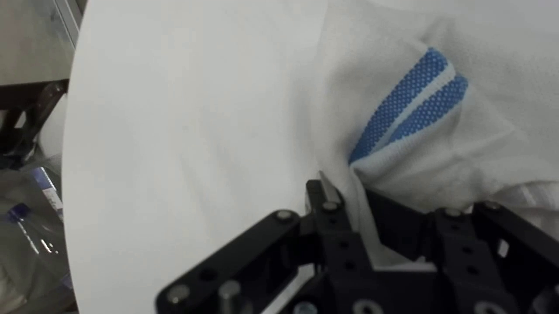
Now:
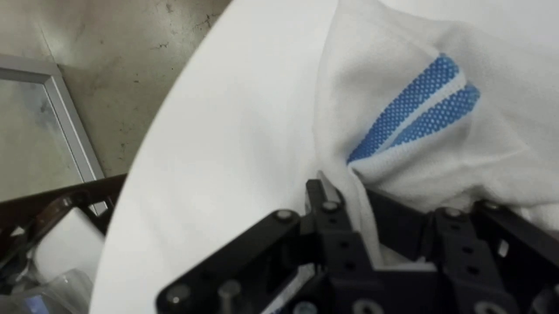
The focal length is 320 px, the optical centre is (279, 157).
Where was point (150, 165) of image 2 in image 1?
[100, 26]
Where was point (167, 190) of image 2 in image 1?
[114, 50]
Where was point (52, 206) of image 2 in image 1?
[47, 92]
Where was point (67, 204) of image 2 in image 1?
[59, 90]
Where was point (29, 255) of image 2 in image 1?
[34, 139]
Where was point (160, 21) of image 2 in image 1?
out of view
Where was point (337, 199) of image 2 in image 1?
on the gripper
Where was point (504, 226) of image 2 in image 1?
on the gripper
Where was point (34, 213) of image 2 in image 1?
[33, 99]
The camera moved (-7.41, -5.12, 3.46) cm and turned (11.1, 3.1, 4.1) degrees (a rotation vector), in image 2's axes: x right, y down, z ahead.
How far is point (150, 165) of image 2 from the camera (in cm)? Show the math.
Match in image 1: (100, 26)
Lens distortion: small
Corrected for the turn = (100, 26) rotated by (-11.1, -3.1, -4.1) degrees = (80, 104)
Shift in x = 80 - 150 = -70 px
Pixels from centre = 80 - 279 = -199 px
Depth = (focal length × move right - pixels from centre × move ahead) / shift = (320 × (-7.41) - (-199) × 3.46) / (-70) = (-2371.2 - (-688.54)) / (-70) = -1682.66 / (-70) = 24.0 cm
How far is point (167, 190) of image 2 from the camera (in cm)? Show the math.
Match in image 1: (114, 50)
Lens distortion: small
Corrected for the turn = (114, 50) rotated by (-11.1, -3.1, -4.1) degrees = (94, 126)
Shift in x = 94 - 167 = -73 px
Pixels from centre = 94 - 279 = -185 px
Depth = (focal length × move right - pixels from centre × move ahead) / shift = (320 × (-7.41) - (-185) × 3.46) / (-73) = (-2371.2 - (-640.1)) / (-73) = -1731.1 / (-73) = 23.7 cm
